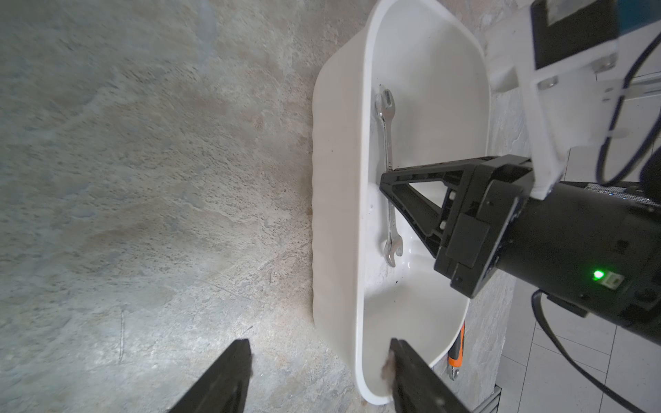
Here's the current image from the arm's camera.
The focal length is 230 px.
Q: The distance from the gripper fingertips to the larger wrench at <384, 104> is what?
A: 17.7 cm
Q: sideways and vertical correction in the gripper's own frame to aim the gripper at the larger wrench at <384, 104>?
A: right 5.2 cm / up 7.7 cm
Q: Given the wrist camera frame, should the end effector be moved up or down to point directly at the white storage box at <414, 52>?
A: up
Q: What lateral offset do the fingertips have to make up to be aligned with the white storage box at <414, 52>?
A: right 6.9 cm
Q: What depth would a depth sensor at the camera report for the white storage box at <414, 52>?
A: 17.3 cm
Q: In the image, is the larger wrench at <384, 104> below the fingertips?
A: no
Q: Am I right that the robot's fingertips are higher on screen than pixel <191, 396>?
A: yes
